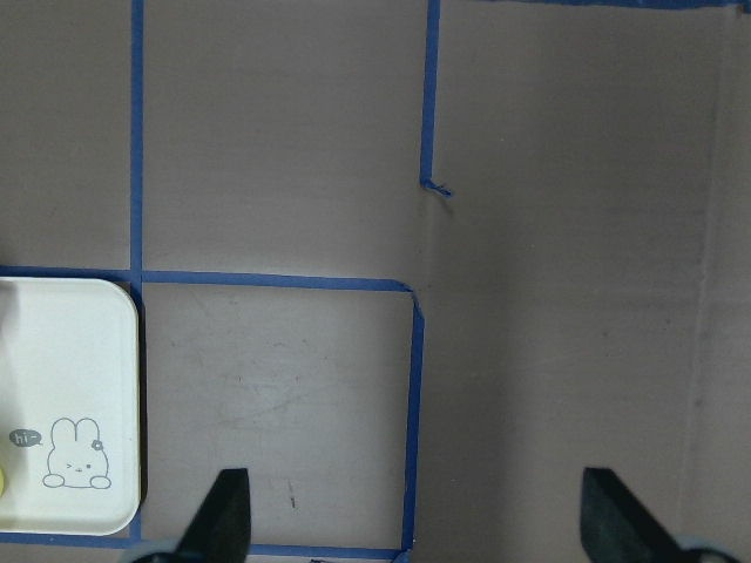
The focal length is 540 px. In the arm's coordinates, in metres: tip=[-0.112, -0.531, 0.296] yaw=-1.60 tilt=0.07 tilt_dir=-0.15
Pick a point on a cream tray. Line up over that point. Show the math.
Cream tray: pixel (72, 388)
Where the gripper would land: (393, 336)
Gap right in the picture ≈ -0.277 m
Gap up in the picture ≈ -0.039 m
Picture right, in the arm's axes = (cos(yaw), sin(yaw)) = (cos(-1.60), sin(-1.60)) = (-0.029, -1.000)
Picture up, in the arm's axes = (-sin(yaw), cos(yaw)) = (1.000, -0.029)
Move = gap right · picture right + gap up · picture up = -0.277 · (-0.029, -1.000) + (-0.039) · (1.000, -0.029) = (-0.031, 0.278) m
New position = tip + move = (-0.112, -0.531) + (-0.031, 0.278) = (-0.143, -0.253) m
Distance to move = √((-0.031)² + 0.278²) = 0.280 m
Lined up to begin with (within 0.02 m)? 0.280 ≥ 0.02, so no
